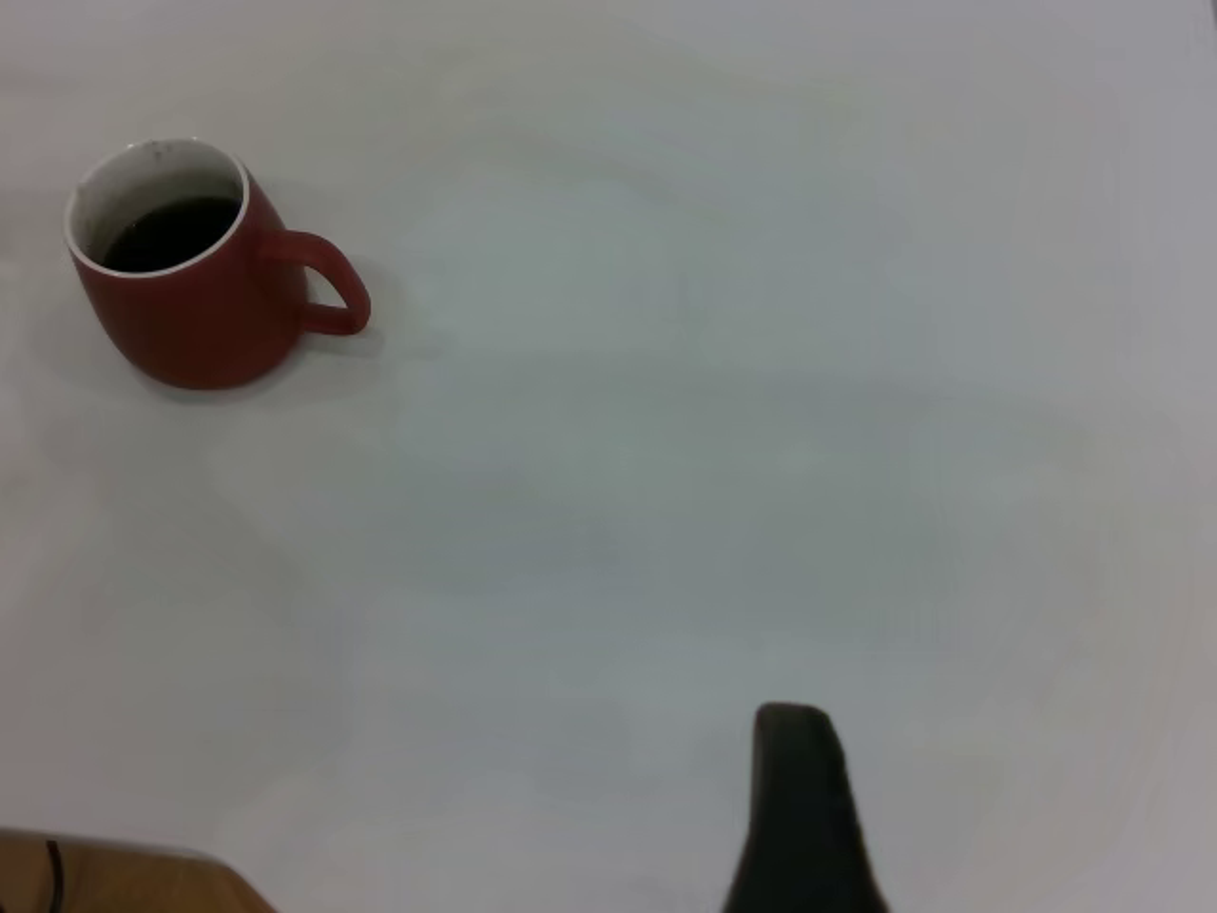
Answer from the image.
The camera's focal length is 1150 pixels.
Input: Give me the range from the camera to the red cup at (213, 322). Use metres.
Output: 0.526 m
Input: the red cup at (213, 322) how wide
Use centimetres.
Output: 9.0 cm
